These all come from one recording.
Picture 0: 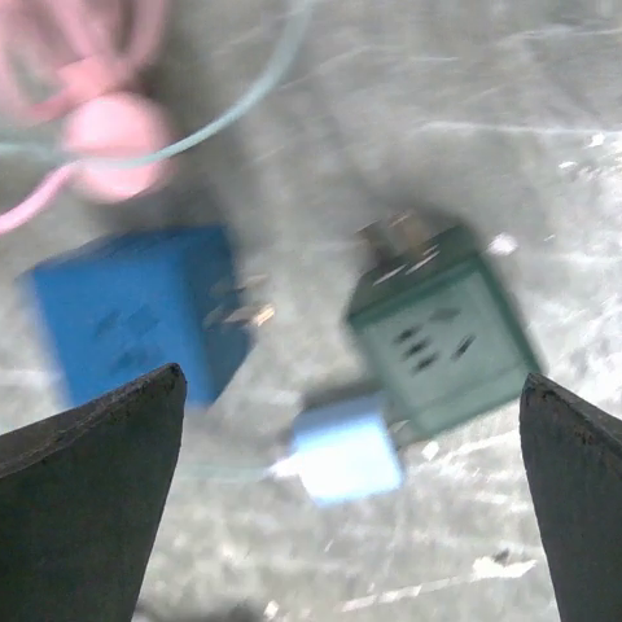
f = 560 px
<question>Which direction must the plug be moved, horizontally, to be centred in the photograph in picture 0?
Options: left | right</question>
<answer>left</answer>
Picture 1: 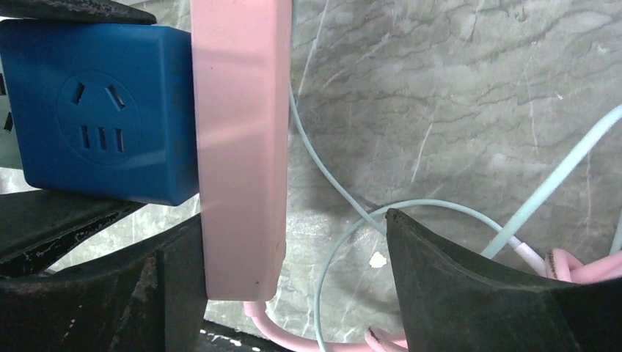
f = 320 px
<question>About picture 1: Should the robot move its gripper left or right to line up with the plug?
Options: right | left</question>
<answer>left</answer>
